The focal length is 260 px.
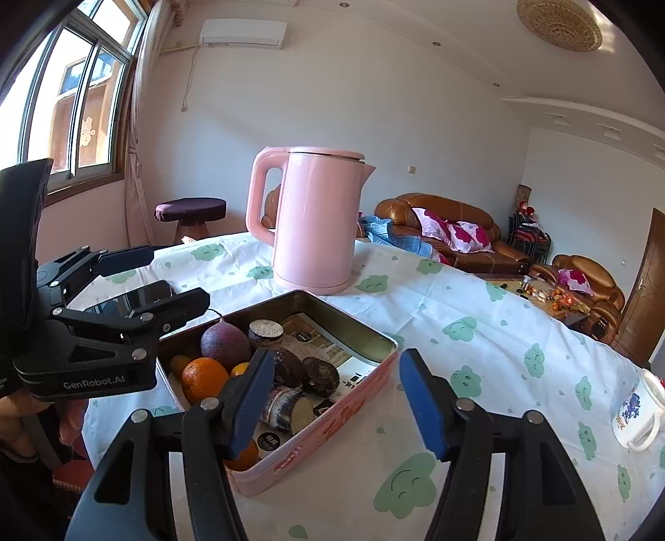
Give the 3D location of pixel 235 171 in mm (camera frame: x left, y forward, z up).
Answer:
(931, 2077, 1074)

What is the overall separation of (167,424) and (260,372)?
0.05 metres

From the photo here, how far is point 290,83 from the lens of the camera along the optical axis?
182.9 cm

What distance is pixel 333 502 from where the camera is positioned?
0.14 meters

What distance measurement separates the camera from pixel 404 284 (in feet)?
1.45

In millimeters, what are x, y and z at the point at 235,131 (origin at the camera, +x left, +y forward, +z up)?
(914, 1902, 1421)

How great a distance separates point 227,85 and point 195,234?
143.8cm

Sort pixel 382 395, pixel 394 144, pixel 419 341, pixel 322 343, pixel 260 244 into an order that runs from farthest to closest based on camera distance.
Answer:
pixel 394 144
pixel 260 244
pixel 419 341
pixel 322 343
pixel 382 395

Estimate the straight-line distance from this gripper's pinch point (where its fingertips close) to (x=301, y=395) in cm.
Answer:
8.2

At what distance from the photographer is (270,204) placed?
197.0 centimetres

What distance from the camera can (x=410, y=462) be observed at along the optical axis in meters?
0.17

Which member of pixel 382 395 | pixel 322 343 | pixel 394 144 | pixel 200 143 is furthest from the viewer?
pixel 394 144

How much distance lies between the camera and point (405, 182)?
8.911 ft

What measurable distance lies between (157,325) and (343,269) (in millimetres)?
333

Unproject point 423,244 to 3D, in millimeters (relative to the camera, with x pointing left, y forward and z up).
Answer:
(-574, 1586, 278)

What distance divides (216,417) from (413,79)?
3.33 metres

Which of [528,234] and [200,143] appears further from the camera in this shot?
[528,234]

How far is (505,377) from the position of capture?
27.4 centimetres

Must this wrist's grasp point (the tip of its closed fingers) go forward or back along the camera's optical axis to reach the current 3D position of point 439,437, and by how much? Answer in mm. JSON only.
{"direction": "back", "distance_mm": 60}

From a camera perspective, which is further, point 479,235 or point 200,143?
point 479,235

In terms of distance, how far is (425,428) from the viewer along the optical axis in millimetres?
82

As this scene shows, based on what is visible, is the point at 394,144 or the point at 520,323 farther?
the point at 394,144

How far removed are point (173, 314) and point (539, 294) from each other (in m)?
2.15

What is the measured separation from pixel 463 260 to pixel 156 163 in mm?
3064

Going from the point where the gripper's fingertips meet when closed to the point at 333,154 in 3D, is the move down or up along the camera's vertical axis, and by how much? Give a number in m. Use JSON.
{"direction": "up", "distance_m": 0.223}

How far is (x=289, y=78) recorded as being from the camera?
1.80 metres

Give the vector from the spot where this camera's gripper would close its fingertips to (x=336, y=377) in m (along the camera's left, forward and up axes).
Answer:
(0.000, 0.099, -0.048)
